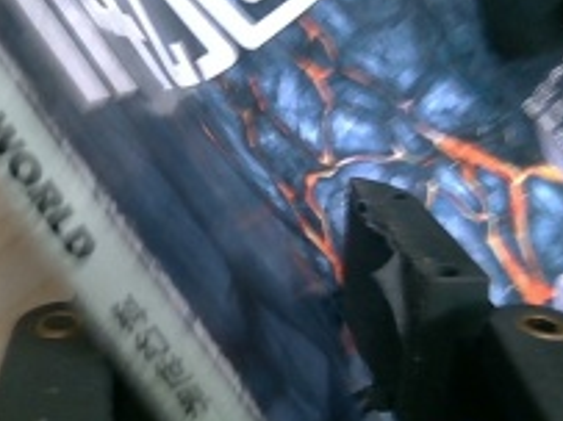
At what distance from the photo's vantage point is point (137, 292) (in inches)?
2.66

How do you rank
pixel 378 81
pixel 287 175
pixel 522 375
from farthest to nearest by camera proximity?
1. pixel 378 81
2. pixel 287 175
3. pixel 522 375

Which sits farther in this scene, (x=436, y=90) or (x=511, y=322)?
(x=436, y=90)

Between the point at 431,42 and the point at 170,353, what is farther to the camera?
the point at 431,42

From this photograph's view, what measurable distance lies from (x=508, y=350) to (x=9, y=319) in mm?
82

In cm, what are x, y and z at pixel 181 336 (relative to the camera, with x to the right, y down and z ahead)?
(-1.1, 1.4, 6.6)

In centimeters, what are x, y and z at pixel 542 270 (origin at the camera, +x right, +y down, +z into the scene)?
(6.1, 1.4, 15.0)

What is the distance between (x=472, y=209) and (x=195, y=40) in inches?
2.97

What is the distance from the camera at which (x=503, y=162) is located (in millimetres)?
155

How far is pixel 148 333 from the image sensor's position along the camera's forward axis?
65 mm

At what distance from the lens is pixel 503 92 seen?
16.2 cm

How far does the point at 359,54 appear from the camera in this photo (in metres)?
0.147

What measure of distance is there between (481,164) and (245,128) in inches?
2.37

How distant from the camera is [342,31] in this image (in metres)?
0.147

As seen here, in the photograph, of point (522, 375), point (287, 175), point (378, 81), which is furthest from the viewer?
point (378, 81)

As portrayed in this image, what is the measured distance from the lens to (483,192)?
150 mm

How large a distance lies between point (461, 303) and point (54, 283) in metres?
0.073

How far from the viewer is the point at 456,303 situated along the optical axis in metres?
0.074

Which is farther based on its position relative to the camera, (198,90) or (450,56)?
(450,56)

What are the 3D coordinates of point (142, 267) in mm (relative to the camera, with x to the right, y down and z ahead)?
(-16, 7, 68)

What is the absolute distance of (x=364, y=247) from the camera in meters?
0.091

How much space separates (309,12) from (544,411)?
111 millimetres

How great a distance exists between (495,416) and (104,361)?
4.5cm
